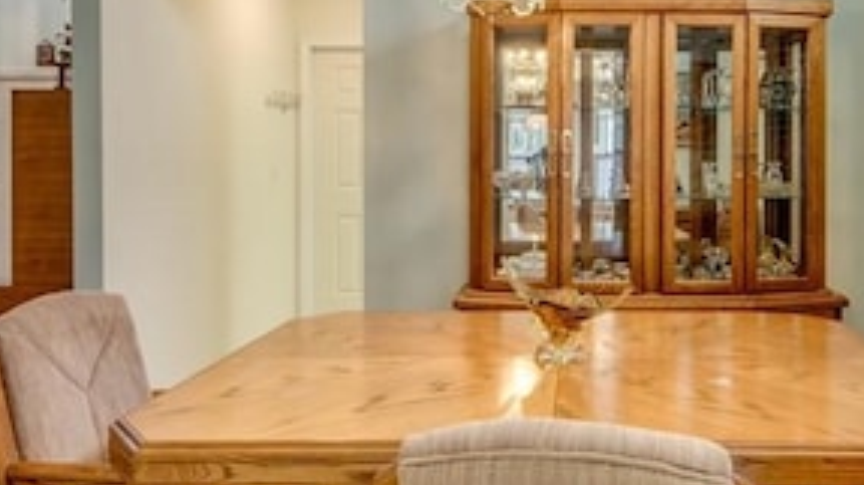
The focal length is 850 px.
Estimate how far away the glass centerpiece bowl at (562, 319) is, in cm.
178.8
